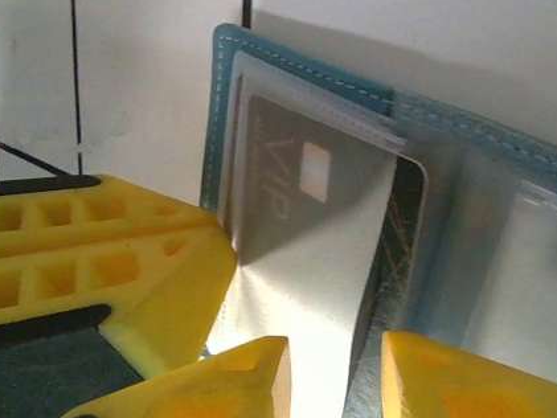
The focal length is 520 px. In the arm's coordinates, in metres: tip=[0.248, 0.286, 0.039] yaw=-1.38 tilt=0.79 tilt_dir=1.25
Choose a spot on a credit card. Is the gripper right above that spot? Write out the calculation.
Credit card: at (396, 230)
Where the gripper would land: (398, 326)
Offset right in the image ≈ 0.000 m
Offset up in the image ≈ 0.020 m
Image right, in the arm's axes = (cos(yaw), sin(yaw)) = (cos(-1.38), sin(-1.38)) = (0.190, -0.982)
Image up, in the arm's axes = (-sin(yaw), cos(yaw)) = (0.982, 0.190)
Move = offset right × image right + offset up × image up = 0.000 × (0.190, -0.982) + 0.020 × (0.982, 0.190) = (0.020, 0.004) m
Target = tip + move = (0.248, 0.286) + (0.020, 0.004) = (0.268, 0.290) m
Distance to move = √(0.020² + 0.004²) = 0.02040 m
Lined up (within 0.02 m)? 0.02040 ≥ 0.02, so no
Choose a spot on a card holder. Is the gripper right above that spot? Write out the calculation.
Card holder: at (535, 158)
Where the gripper would land: (398, 326)
Offset right in the image ≈ 0.025 m
Offset up in the image ≈ 0.036 m
Image right, in the arm's axes = (cos(yaw), sin(yaw)) = (cos(-1.38), sin(-1.38)) = (0.190, -0.982)
Image up, in the arm's axes = (-sin(yaw), cos(yaw)) = (0.982, 0.190)
Move = offset right × image right + offset up × image up = 0.025 × (0.190, -0.982) + 0.036 × (0.982, 0.190) = (0.040, -0.018) m
Target = tip + move = (0.248, 0.286) + (0.040, -0.018) = (0.288, 0.268) m
Distance to move = √(0.040² + (-0.018)²) = 0.044 m
Lined up (within 0.02 m)? 0.044 ≥ 0.02, so no
